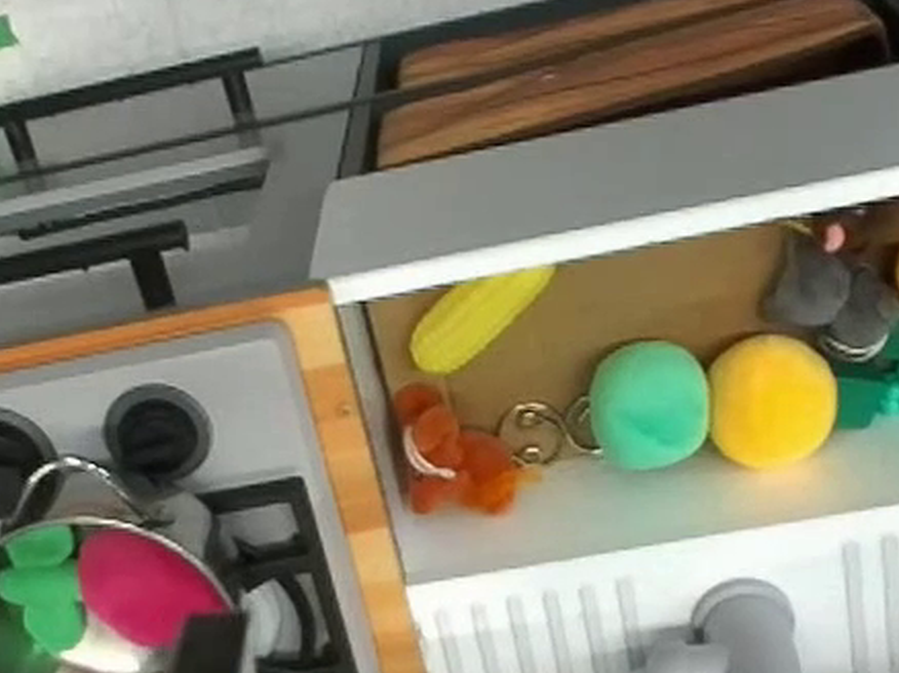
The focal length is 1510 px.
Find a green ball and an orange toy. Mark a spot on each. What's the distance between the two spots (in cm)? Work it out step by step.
Green ball: pixel (649, 386), depth ≈ 77.6 cm
Orange toy: pixel (458, 468), depth ≈ 78.5 cm
Offset across the image ≈ 10.7 cm
Depth offset = 78.5 - 77.6 = 0.9 cm
Straight-line distance = √(offset across the image² + depth offset²) = √(10.7² + 0.9²) = 10.7 cm
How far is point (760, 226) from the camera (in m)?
0.772
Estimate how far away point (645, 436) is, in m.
0.780
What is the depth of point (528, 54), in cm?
103.6
